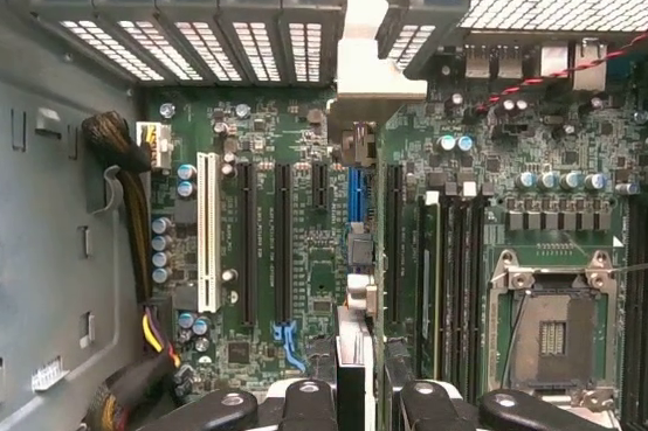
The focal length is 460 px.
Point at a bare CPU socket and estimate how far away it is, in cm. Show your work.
Pixel: (549, 336)
Edge pixels: (551, 387), (555, 293)
Size in the image = sqrt((555 - 551)^2 + (387 - 293)^2) = 94 px
True size: about 5.6 cm
Depth = focal length * true size / size in the image = 460 * 5.6 / 94 = 27.4 cm
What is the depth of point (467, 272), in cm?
26.4
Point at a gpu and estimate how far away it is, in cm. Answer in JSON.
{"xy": [356, 369], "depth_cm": 13.3}
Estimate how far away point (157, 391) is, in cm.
23.2
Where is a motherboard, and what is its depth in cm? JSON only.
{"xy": [519, 227], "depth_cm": 25.7}
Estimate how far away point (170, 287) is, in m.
0.258
